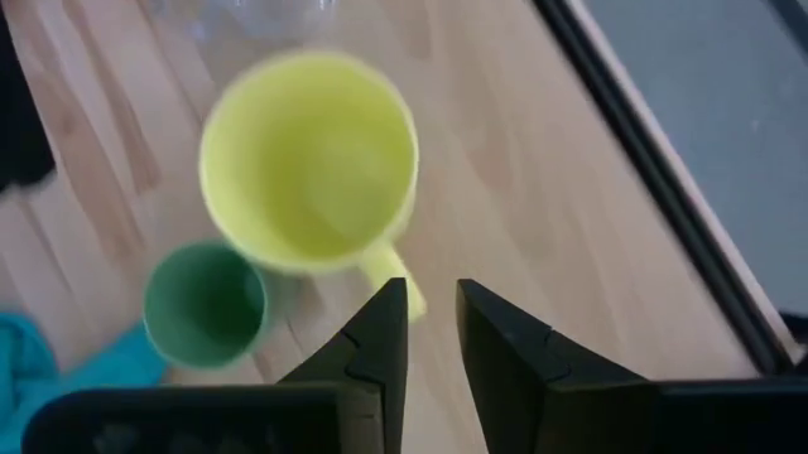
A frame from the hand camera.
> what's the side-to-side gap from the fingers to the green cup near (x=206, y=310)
About 6.7 in to the left, I think.
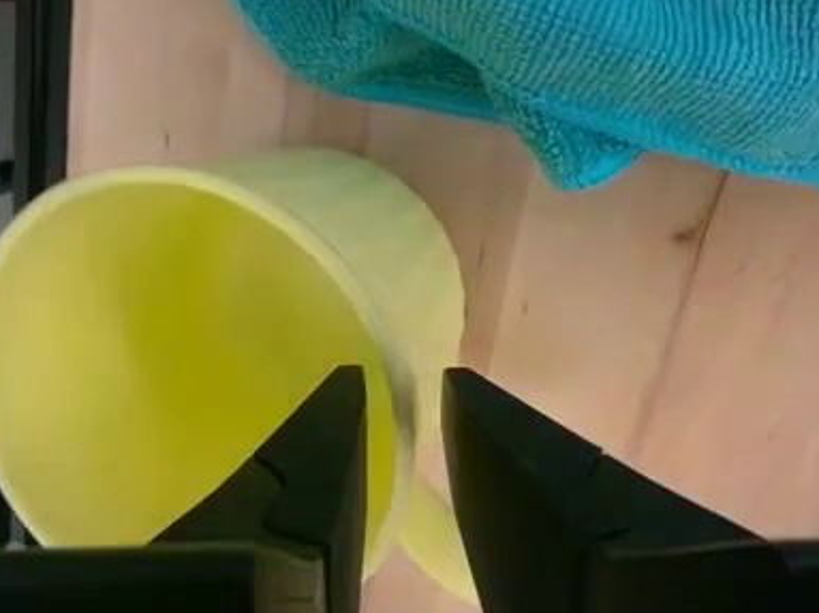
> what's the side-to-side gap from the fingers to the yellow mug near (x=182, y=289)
About 2.1 in to the left, I think.
